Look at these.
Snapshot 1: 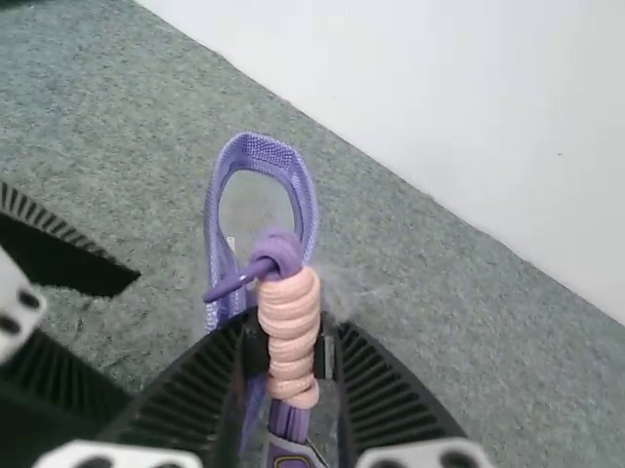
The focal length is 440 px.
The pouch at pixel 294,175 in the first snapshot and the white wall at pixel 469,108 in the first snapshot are thirty-three centimetres apart.
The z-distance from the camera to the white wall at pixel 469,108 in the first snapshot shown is forty-six centimetres.
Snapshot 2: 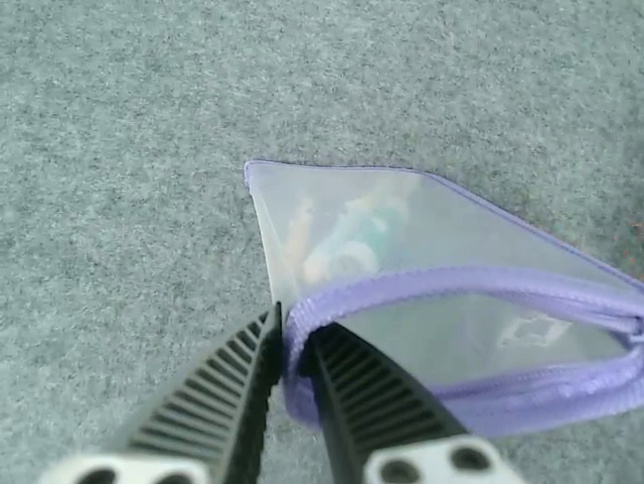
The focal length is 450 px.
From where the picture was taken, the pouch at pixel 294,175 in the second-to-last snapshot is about twenty centimetres away.
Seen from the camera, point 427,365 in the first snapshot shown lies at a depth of forty-one centimetres.
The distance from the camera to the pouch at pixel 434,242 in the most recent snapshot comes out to twenty-nine centimetres.
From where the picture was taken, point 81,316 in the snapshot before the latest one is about thirty-three centimetres away.
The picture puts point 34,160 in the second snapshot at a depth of twenty-nine centimetres.
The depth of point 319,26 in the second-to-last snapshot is forty-eight centimetres.
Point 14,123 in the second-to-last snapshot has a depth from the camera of forty-one centimetres.
